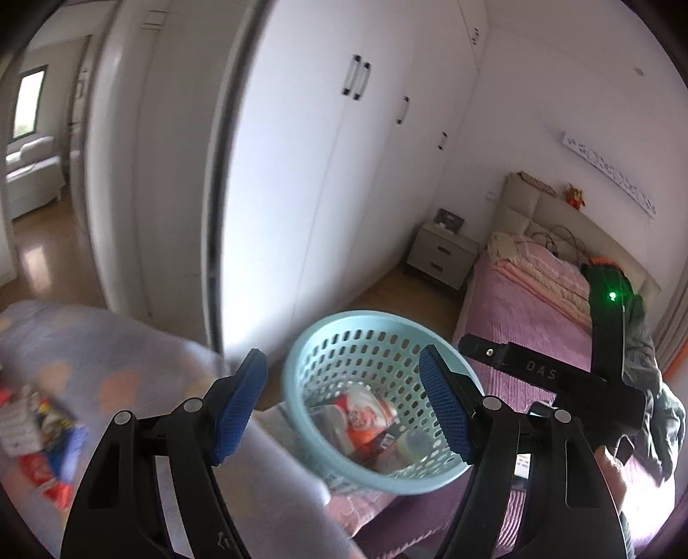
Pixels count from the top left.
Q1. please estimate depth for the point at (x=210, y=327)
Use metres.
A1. Measured from the camera, the point at (x=210, y=327) is 0.631 m away.

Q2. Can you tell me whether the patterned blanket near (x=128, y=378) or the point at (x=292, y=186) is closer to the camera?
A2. Comparing the patterned blanket near (x=128, y=378) with the point at (x=292, y=186), the nearer to the camera is the patterned blanket near (x=128, y=378).

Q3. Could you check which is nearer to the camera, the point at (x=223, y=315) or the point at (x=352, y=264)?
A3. In the depth comparison of the point at (x=223, y=315) and the point at (x=352, y=264), the closer one is the point at (x=223, y=315).

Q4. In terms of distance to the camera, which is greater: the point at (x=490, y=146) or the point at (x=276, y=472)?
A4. Out of the point at (x=490, y=146) and the point at (x=276, y=472), the one further from the camera is the point at (x=490, y=146).

